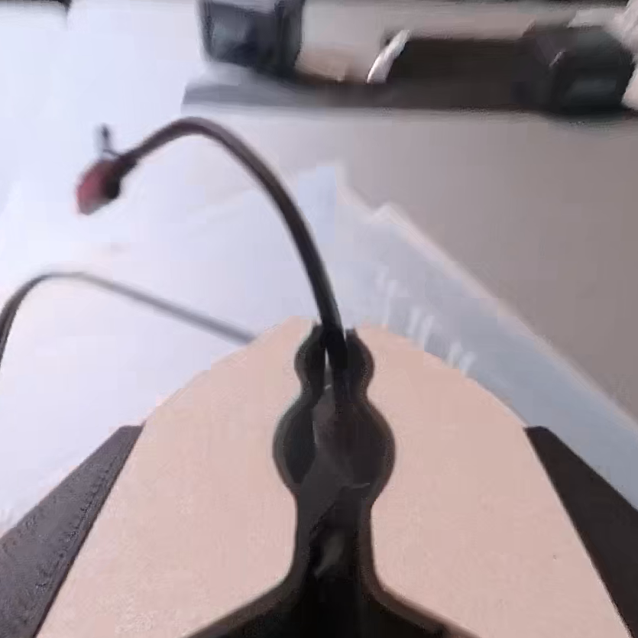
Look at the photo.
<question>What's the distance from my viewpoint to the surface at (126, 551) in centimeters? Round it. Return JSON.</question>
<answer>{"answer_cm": 7}</answer>
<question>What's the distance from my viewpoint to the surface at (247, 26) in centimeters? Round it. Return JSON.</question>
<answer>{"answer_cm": 49}</answer>
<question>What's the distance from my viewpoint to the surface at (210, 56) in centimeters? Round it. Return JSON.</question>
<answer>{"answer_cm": 52}</answer>
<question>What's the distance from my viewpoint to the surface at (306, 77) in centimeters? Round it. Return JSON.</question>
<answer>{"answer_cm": 52}</answer>
